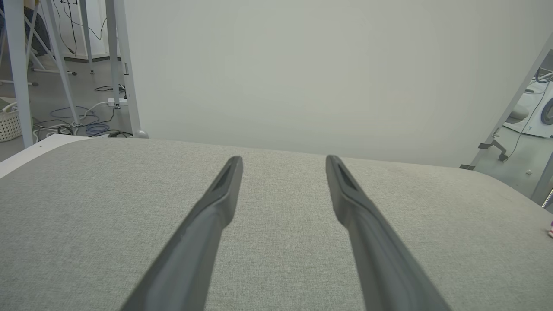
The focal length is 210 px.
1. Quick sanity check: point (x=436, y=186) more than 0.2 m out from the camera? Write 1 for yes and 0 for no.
1
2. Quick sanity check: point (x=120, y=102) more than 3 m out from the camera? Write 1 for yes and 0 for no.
0
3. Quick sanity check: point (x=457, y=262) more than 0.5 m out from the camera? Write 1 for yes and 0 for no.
0
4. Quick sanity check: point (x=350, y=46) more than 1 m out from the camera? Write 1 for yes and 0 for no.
0
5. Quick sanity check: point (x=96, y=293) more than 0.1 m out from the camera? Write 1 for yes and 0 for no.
1
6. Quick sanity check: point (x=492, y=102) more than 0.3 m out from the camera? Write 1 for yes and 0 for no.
1
